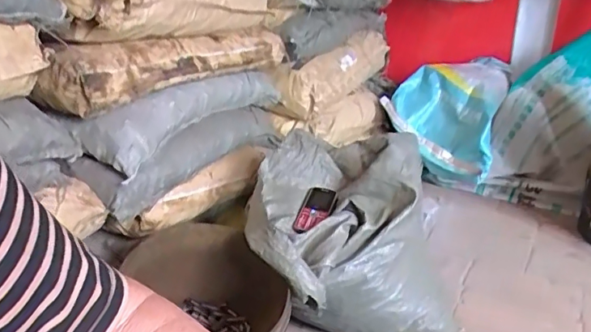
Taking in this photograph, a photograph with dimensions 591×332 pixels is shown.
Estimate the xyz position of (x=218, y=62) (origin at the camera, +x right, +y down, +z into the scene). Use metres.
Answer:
(-0.147, -0.197, 0.953)

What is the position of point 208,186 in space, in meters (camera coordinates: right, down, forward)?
(-0.180, 0.043, 1.033)

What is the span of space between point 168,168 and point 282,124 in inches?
16.98

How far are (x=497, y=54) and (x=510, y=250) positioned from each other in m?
0.553

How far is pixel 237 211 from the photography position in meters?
1.124

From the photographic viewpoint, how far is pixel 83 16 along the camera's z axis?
733mm

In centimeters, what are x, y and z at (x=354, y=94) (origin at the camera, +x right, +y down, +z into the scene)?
(16.0, -19.6, 136.6)

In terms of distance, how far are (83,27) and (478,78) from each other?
99.4cm

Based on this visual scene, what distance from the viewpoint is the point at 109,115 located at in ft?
2.764

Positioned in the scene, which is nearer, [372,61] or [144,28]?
[144,28]

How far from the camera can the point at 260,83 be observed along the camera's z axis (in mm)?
1118

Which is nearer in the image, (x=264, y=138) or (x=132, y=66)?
(x=132, y=66)

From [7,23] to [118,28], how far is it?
6.35 inches

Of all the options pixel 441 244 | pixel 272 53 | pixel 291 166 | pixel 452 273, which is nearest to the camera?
pixel 291 166

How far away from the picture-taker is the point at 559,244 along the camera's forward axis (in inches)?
49.43

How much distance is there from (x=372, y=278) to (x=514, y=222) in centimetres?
67.2

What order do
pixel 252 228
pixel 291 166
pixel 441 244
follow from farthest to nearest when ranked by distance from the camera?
1. pixel 441 244
2. pixel 291 166
3. pixel 252 228

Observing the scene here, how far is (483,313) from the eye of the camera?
44.09 inches

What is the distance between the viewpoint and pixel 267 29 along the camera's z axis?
42.67 inches

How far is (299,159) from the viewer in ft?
3.117

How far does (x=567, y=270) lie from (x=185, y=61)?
983 mm

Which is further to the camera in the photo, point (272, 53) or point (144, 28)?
point (272, 53)

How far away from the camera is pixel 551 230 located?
4.292 feet
